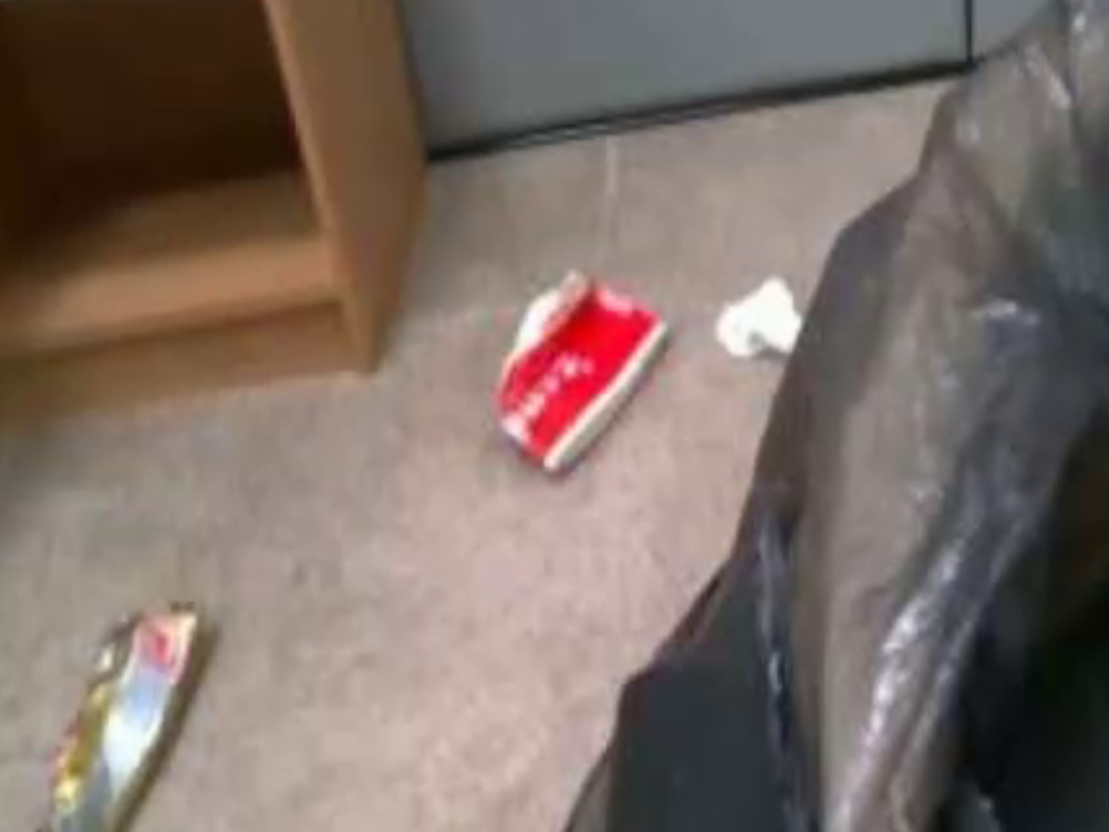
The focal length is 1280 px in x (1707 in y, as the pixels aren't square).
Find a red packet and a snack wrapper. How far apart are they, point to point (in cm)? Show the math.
Red packet: pixel (579, 366), depth ≈ 100.9 cm
Snack wrapper: pixel (112, 760), depth ≈ 81.0 cm
Difference across the image ≈ 34.9 cm
Depth difference = 100.9 − 81.0 = 19.9 cm
Straight-line distance = √(difference across the image² + depth difference²) = √(34.9² + 19.9²) = 40.2 cm
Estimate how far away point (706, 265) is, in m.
1.148
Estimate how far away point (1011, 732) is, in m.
0.117
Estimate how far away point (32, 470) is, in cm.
106.7
